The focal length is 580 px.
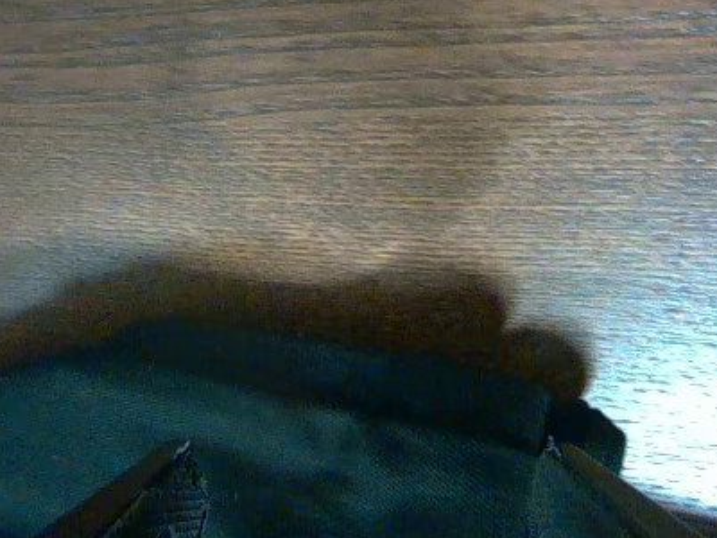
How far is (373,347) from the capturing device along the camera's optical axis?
0.150m

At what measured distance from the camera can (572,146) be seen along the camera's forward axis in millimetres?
122

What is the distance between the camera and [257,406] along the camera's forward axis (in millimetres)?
150

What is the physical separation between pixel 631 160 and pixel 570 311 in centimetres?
3.6

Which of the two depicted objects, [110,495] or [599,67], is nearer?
[110,495]

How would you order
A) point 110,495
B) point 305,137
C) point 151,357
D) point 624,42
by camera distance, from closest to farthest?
point 110,495
point 624,42
point 305,137
point 151,357

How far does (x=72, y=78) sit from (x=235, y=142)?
46mm

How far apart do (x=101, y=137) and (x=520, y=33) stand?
0.105 metres

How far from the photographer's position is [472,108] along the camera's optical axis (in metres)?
0.124

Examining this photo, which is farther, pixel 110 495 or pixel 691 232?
pixel 691 232

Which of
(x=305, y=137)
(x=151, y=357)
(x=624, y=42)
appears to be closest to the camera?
(x=624, y=42)

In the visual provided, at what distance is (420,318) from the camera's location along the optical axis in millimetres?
144

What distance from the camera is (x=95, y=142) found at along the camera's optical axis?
150 millimetres

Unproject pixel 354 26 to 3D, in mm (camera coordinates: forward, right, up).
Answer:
(125, -1, 53)

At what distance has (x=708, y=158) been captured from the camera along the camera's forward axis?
0.116m

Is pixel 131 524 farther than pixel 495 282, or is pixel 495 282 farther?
pixel 495 282

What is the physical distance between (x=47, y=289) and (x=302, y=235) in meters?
0.082

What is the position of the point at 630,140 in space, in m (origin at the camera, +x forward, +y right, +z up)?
(0.119, 0.056, 0.027)

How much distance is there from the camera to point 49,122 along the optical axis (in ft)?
0.497

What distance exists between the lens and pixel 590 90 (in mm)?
118

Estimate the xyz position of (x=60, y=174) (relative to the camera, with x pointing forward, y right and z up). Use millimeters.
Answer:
(156, -80, 25)

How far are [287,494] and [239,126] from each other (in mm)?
93
